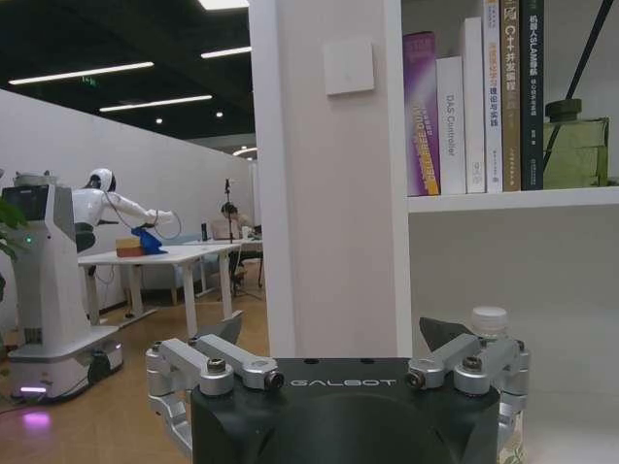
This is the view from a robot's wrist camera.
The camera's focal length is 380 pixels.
Tell me the distance between the camera and the spot at pixel (533, 210). [m] Number only.
Answer:
0.629
Distance of the spot at pixel (579, 70) from the lens, in m? Number only.
Answer:
0.511
Tell me the distance from the viewpoint to the spot at pixel (90, 294). [m] Number only.
Answer:
3.196
What's the distance from my viewpoint to the spot at pixel (566, 64), in m? Number only.
Answer:
0.604
Distance, the spot at pixel (533, 210) to the spot at pixel (503, 23), in m? Number only.
Answer:
0.309
What is the distance between the spot at pixel (566, 64) and the spot at pixel (92, 178), measured point to point, in m? Number only.
Answer:
2.895
